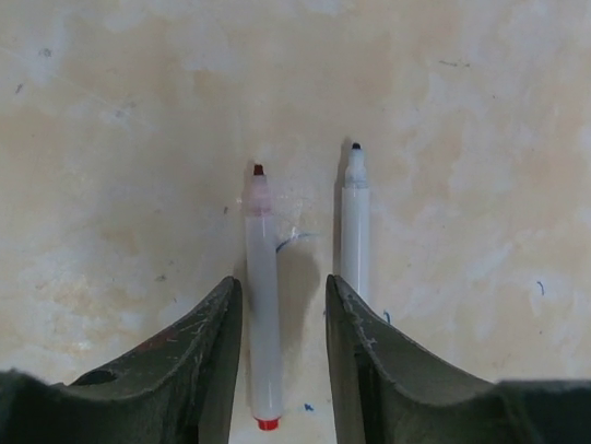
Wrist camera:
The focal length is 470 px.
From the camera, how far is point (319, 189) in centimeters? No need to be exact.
16
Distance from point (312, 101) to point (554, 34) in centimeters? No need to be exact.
10
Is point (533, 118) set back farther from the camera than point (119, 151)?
Yes
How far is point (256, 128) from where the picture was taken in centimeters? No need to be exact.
15
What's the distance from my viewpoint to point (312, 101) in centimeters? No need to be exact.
15
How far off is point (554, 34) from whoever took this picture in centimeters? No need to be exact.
17
